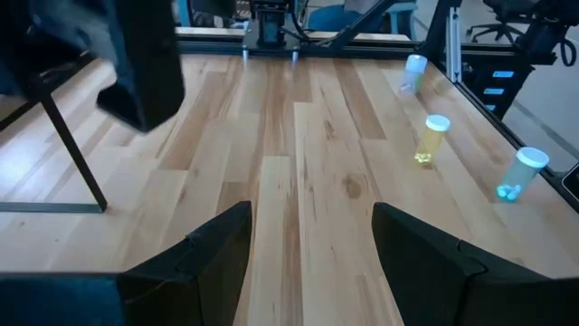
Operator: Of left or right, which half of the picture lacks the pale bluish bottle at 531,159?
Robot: Left.
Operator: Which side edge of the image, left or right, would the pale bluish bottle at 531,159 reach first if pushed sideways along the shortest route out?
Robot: Right.
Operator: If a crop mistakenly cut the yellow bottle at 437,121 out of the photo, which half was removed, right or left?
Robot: Right.
